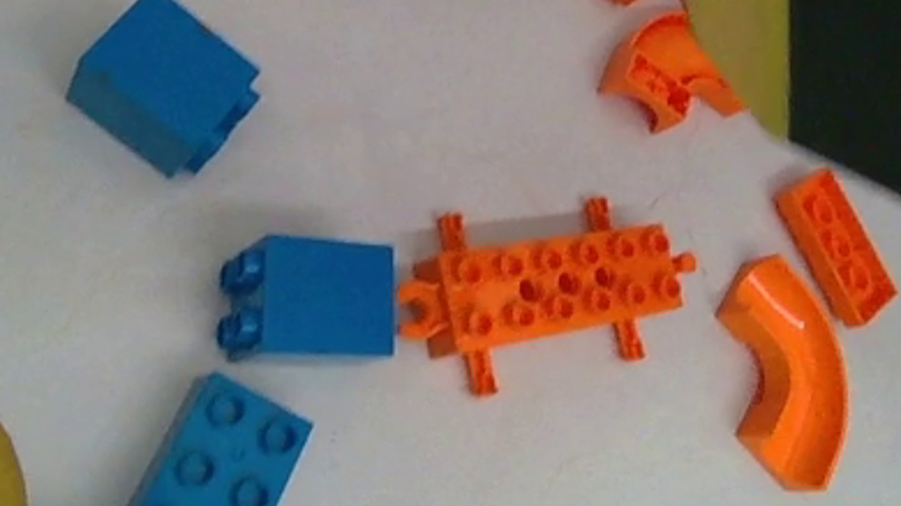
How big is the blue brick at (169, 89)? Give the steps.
Actual size ≈ 4.2 cm
Edge pixels: (102, 35), (227, 137)
Size in pixels = √((227 − 102)² + (137 − 35)²) = 161 px
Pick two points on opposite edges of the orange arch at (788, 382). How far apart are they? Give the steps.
Actual size ≈ 8.6 cm
Edge pixels: (768, 257), (805, 487)
Size in pixels = √((805 − 768)² + (487 − 257)²) = 233 px
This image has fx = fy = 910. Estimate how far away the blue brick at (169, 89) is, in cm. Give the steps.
Depth = focal length × actual size / size in pixels = 910 × 4.2 / 161 = 23.7 cm
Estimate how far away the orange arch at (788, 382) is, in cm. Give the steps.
Depth = focal length × actual size / size in pixels = 910 × 8.6 / 233 = 33.6 cm
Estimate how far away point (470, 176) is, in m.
0.321
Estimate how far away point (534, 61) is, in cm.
35.3
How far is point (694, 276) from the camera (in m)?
0.358
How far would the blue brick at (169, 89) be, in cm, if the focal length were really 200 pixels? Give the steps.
Depth = focal length × actual size / size in pixels = 200 × 4.2 / 161 = 5.2 cm
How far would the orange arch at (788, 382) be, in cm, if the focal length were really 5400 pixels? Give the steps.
Depth = focal length × actual size / size in pixels = 5400 × 8.6 / 233 = 199.3 cm
